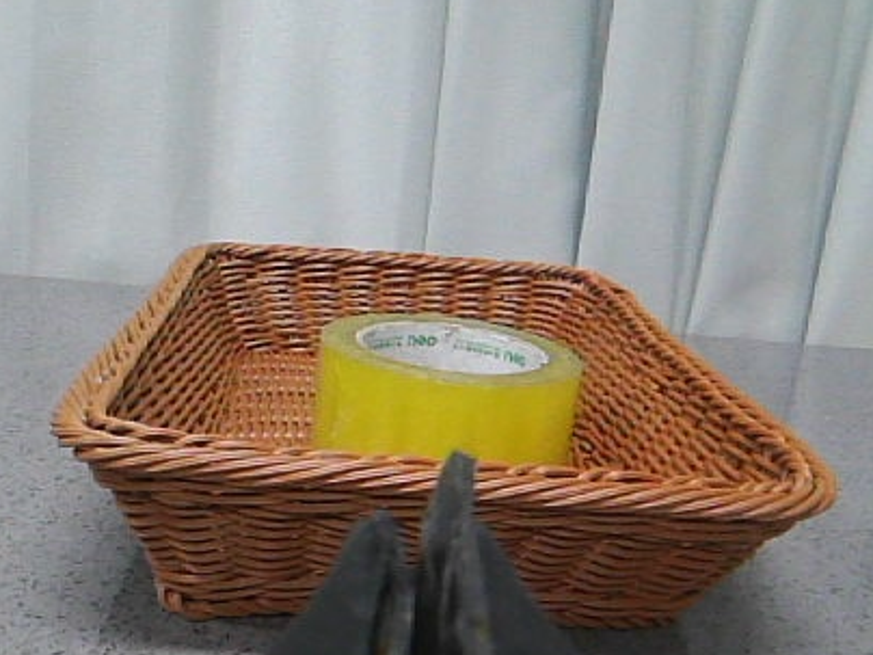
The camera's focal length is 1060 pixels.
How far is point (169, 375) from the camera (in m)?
0.43
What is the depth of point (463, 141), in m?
0.76
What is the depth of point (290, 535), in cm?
31.3
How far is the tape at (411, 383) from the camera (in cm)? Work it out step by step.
Physical size ~ 10.4 cm
Edge pixels: (317, 377), (576, 395)
Size in pixels = sqrt((576 - 317)**2 + (395 - 377)**2) = 260 px
Distance from the camera = focal length * physical size / size in pixels = 1060 * 10.4 / 260 = 42.4 cm
